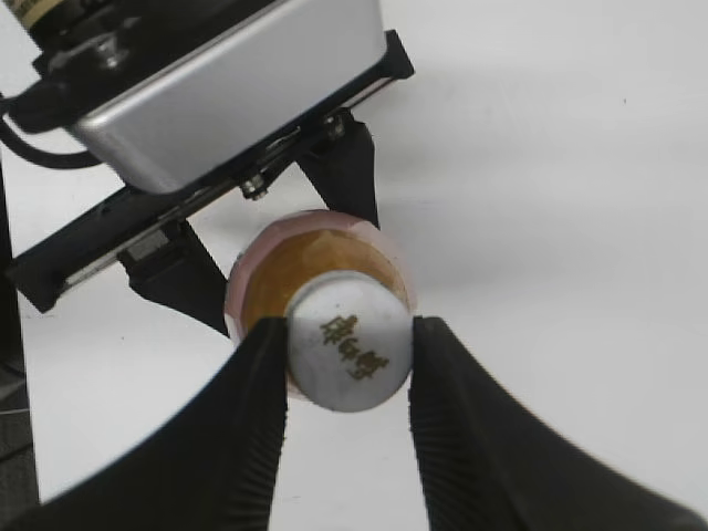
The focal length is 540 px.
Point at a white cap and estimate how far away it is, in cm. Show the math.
Location: (350, 329)
Endpoints: (349, 271), (349, 412)
Size in pixels = 412 − 271 = 141 px
Physical size ≈ 3.2 cm
Distance = focal length × physical size ÷ size in pixels = 540 × 3.2 ÷ 141 = 12.3 cm
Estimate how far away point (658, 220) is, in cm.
37.1
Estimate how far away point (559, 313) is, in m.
0.367
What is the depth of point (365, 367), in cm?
11.9
